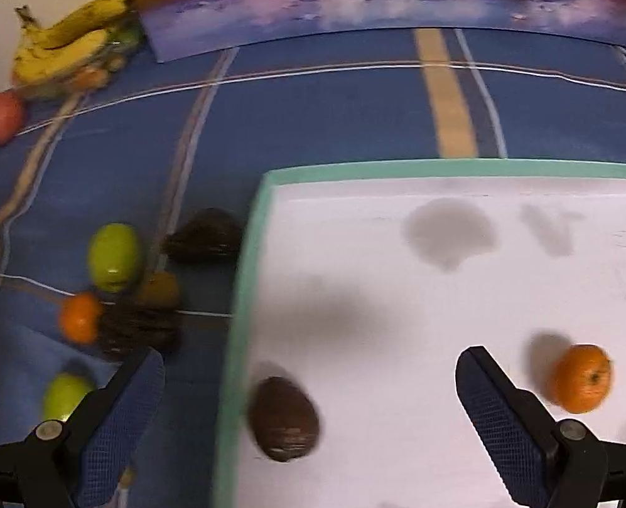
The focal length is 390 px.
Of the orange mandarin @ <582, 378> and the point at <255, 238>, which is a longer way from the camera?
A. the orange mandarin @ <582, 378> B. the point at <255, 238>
B
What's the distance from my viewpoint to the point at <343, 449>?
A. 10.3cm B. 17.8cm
B
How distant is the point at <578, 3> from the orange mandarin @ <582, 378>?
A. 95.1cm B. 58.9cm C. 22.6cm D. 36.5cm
D
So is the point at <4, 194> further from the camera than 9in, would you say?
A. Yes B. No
A
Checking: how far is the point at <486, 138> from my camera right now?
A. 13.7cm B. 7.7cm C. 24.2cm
C
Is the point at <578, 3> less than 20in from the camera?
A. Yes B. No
A
